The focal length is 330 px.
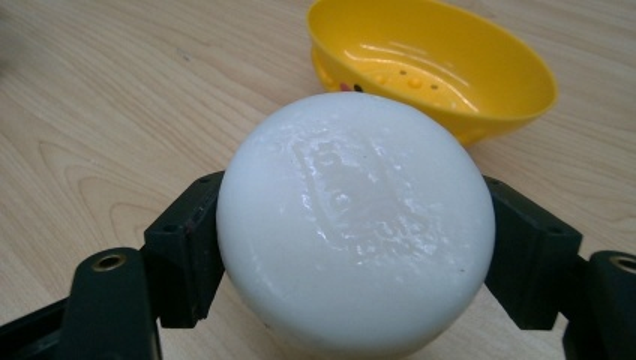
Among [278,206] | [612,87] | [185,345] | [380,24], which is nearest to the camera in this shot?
[278,206]

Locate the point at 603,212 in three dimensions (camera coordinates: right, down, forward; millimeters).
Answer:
(150, 17, 169)

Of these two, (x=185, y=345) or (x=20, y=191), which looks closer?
(x=185, y=345)

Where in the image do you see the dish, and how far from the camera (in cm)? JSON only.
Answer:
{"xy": [435, 63], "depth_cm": 19.5}

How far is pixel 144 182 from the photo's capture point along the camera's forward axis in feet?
0.606

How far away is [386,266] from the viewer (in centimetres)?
5.7

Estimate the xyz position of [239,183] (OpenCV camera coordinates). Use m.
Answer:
(-0.016, 0.001, 0.067)

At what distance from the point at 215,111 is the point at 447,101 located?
143 mm

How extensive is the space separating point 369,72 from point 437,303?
166 mm

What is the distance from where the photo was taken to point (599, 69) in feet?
0.743

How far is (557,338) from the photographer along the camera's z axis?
0.447 feet

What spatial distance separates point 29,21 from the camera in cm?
27.3

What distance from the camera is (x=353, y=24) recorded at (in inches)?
7.74

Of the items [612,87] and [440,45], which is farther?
[612,87]

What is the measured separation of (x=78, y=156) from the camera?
0.642ft

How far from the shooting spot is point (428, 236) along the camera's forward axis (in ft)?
0.194

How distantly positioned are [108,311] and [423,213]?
56 millimetres

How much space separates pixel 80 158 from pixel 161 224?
0.170 m
